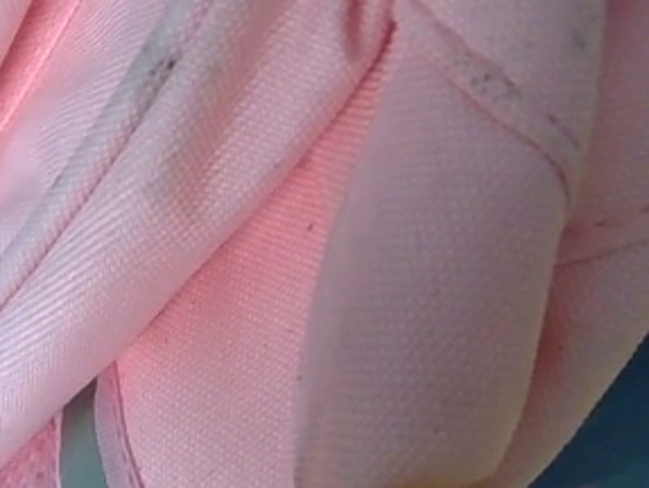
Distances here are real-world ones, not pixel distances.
need distance point (428, 380) to point (496, 71)
=> 29 millimetres.
checking depth order, point (62, 48) or point (326, 371) nearer the camera?
=> Point (326, 371).
Camera-to-point (638, 486) range?
=> 157 millimetres.
